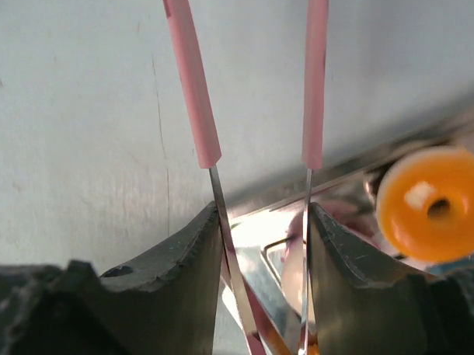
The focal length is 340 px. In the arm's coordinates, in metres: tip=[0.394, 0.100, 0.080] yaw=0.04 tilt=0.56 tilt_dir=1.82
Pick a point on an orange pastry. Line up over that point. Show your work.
Orange pastry: at (440, 195)
Where the gripper would land: (279, 159)
Gap right in the picture ~ 0.091 m
Gap up in the picture ~ -0.008 m
Picture right, in the arm's axes = (cos(yaw), sin(yaw)) = (cos(0.04), sin(0.04)) = (0.999, 0.040)
Picture up, in the arm's axes = (-sin(yaw), cos(yaw)) = (-0.040, 0.999)
Move = gap right * picture right + gap up * picture up = 0.091 * (0.999, 0.040) + (-0.008) * (-0.040, 0.999) = (0.091, -0.004) m
Goal = tip + move = (0.394, 0.100) + (0.091, -0.004) = (0.485, 0.096) m
Length of the move = sqrt(0.091**2 + (-0.004)**2) = 0.091 m
Lined up to begin with (within 0.02 m)? 0.091 >= 0.02, so no
